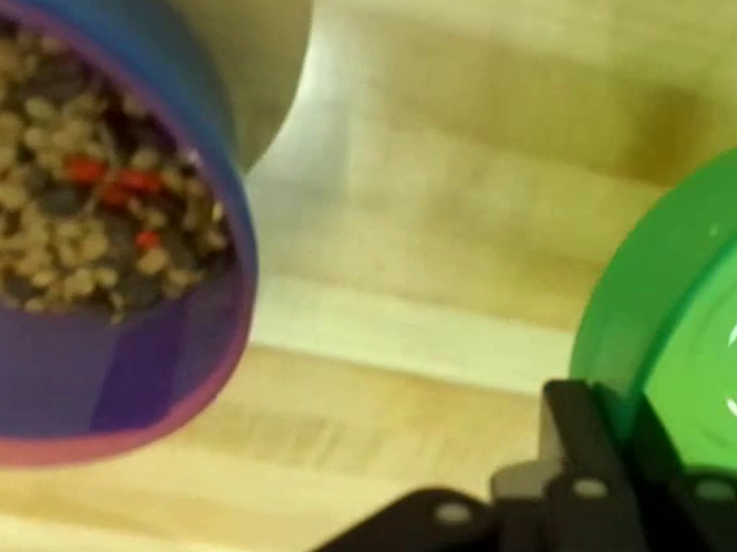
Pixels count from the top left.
<question>Compute the depth of the spot at pixel x=434, y=446 in camera coordinates. Roughly is fine. Tell me briefly.</question>
<answer>I'd estimate 31 cm.</answer>
<question>How far is the spot at pixel x=260, y=68 from me, looking through this camera? Roughly is fine. Tell me briefly.</question>
<answer>Roughly 23 cm from the viewpoint.</answer>
<question>Now determine: the spot at pixel x=269, y=422 or the spot at pixel x=194, y=64, which is farther from the camera? Tell me briefly.</question>
<answer>I think the spot at pixel x=269, y=422.</answer>
<question>Let me know the depth of the spot at pixel x=543, y=95. Roughly is fine. Tell me briefly.</question>
<answer>Roughly 23 cm from the viewpoint.</answer>
<question>camera to the spot at pixel x=180, y=266 distance pls
Roughly is fine. Tell me briefly.</question>
<answer>24 cm or so.</answer>
<question>Estimate the distance between the camera and the spot at pixel x=387, y=313. Roughly is fine. Tell me briefly.</question>
<answer>The depth is 28 cm.</answer>
